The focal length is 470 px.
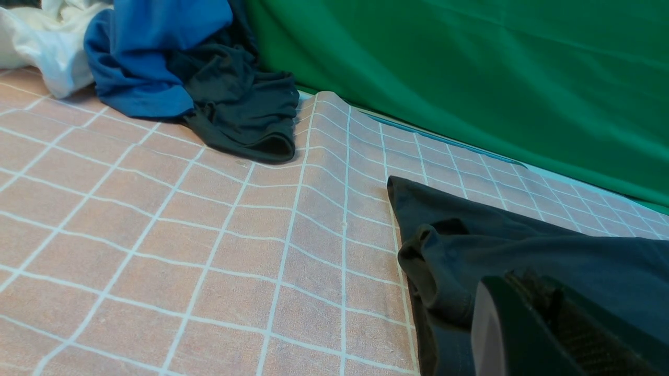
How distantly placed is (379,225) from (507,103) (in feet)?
1.111

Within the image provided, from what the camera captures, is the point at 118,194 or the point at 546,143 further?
the point at 546,143

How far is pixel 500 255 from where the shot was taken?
0.403m

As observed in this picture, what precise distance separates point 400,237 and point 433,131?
11.33 inches

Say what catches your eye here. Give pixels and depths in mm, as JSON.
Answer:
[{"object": "white cloth", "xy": [47, 42], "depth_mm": 410}]

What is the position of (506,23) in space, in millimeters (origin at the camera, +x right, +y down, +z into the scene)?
(218, -218, 607)

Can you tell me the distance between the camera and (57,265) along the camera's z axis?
280 mm

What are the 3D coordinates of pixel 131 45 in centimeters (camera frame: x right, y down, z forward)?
(-18.6, -13.6, 43.2)

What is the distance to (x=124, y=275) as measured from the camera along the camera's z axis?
0.951 ft

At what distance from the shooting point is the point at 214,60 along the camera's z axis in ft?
1.704

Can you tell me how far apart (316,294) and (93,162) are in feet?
0.665

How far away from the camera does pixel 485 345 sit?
0.108 metres

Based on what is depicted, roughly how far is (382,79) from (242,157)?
0.274 meters

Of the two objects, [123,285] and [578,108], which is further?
[578,108]

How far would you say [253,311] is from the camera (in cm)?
29.8

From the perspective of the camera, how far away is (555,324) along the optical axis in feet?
0.313

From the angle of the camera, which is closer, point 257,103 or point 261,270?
point 261,270

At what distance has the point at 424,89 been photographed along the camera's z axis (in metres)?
0.651
